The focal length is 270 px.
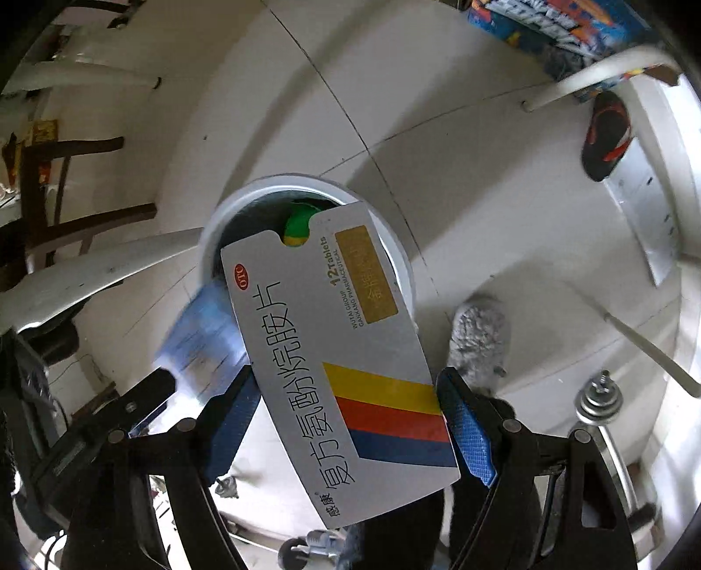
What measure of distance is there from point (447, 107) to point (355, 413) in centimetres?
50.3

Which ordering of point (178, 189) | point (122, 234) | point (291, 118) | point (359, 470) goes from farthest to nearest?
point (122, 234) > point (178, 189) > point (291, 118) > point (359, 470)

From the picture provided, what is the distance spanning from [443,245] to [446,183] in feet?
0.377

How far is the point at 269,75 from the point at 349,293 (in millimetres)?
593

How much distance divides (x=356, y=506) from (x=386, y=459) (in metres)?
0.028

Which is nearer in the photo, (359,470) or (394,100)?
(359,470)

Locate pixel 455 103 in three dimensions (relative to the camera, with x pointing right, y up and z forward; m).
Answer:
(0.191, 0.349, 0.365)

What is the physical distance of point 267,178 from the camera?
23.0cm

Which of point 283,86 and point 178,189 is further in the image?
point 178,189

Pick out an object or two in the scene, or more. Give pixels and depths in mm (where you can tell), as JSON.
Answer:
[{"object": "blurred blue packet", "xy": [201, 333]}, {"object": "white medicine box", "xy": [332, 351], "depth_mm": 107}]

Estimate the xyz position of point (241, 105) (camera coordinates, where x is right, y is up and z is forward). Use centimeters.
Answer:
(-23.9, 42.9, 45.6)

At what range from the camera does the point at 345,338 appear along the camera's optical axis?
108 millimetres

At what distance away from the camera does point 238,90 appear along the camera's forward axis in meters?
0.443

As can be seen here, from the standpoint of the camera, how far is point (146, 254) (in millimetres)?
390

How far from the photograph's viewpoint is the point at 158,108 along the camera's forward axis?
49.9cm

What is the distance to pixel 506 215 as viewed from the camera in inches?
16.32

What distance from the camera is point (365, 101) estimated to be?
40.4 centimetres

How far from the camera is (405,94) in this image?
38.2cm
